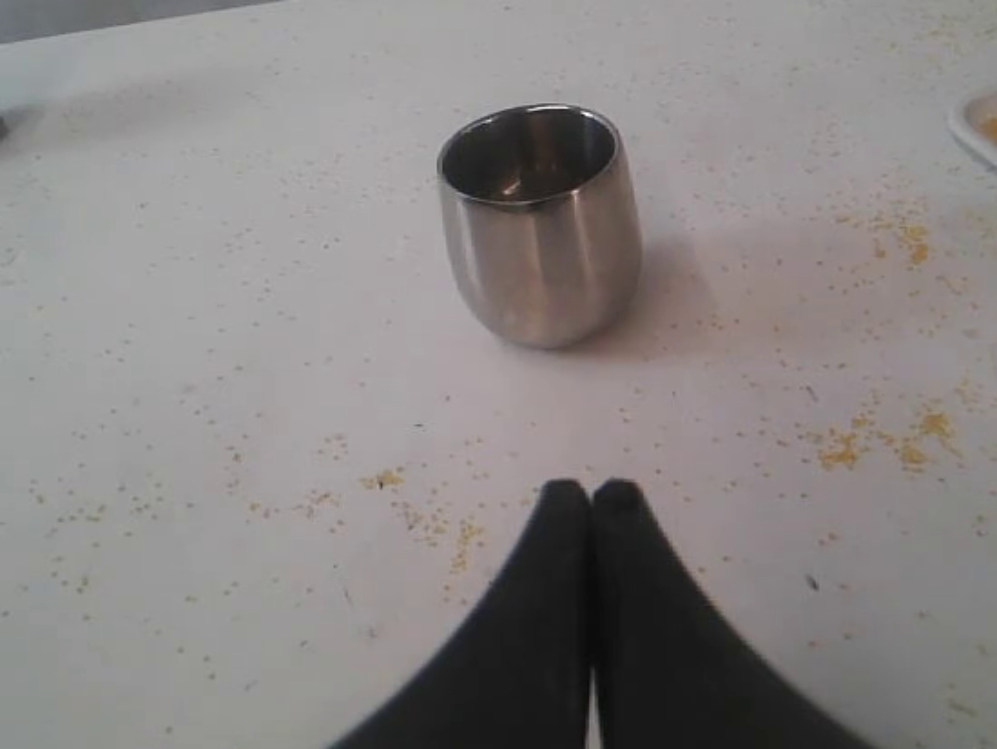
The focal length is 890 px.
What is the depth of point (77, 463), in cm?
33.8
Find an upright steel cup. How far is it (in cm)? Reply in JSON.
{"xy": [541, 222], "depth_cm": 30.4}
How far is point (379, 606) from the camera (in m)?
0.28
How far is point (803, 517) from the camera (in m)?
0.28
